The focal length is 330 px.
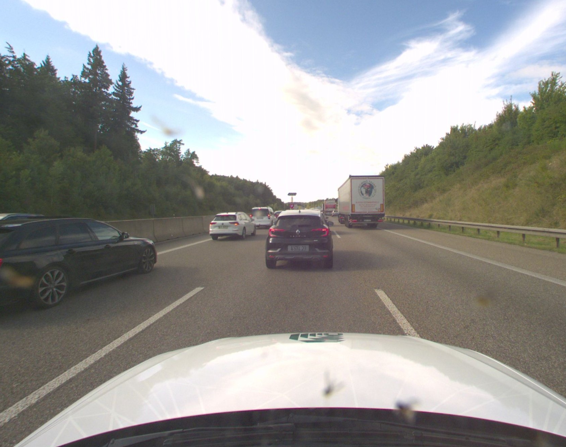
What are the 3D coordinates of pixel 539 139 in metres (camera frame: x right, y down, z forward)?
(27.07, -8.75, 31.74)

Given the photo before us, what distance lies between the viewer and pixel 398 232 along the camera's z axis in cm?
2001

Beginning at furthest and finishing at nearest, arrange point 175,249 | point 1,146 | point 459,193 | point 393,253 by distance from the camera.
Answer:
point 1,146
point 459,193
point 175,249
point 393,253

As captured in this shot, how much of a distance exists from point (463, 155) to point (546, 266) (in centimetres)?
4578

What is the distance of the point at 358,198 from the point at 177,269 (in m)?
17.0

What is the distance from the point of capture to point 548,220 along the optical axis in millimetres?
16180

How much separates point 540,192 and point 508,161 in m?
12.3

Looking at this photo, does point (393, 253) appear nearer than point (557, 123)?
Yes

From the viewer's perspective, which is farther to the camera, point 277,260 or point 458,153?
point 458,153

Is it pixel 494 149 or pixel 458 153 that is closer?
pixel 494 149

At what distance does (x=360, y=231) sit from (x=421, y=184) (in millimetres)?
33510

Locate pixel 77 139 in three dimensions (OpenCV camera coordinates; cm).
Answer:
(-3793, -1557, 6444)

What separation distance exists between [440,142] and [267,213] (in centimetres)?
4151

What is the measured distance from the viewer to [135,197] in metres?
54.6

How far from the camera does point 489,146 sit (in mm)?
41188

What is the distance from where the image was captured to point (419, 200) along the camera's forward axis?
138 ft

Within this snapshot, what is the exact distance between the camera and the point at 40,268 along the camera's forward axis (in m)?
5.47

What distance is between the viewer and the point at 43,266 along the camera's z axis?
215 inches

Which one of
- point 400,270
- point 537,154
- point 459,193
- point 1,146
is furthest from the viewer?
point 1,146

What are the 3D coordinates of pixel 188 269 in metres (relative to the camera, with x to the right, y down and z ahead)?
(-2.50, 1.20, 9.16)

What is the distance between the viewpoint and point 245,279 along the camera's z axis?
745 cm

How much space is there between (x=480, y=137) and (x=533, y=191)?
28466 millimetres

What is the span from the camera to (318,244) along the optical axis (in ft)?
26.7
